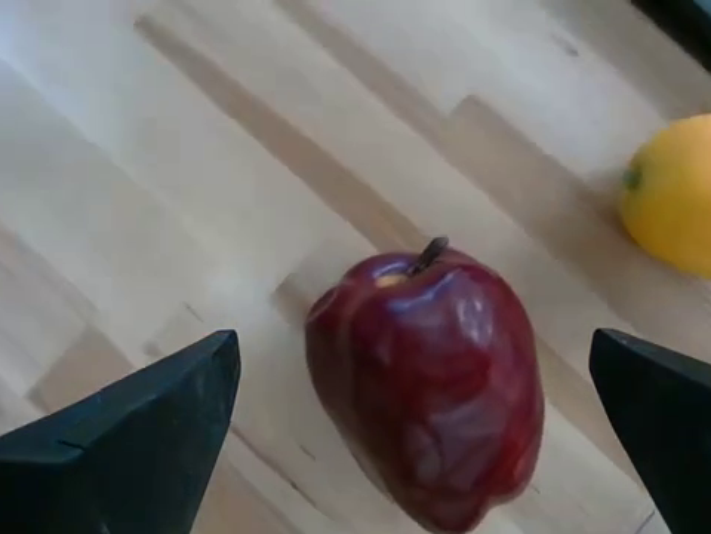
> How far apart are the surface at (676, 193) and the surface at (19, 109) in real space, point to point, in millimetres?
242 mm
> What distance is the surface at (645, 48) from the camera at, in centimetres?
18.5 cm
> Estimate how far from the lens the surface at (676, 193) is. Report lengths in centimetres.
14.8 cm
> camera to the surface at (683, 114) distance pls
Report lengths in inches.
7.2 in
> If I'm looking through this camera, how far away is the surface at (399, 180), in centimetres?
18.8 cm
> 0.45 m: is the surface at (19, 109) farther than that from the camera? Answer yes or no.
no
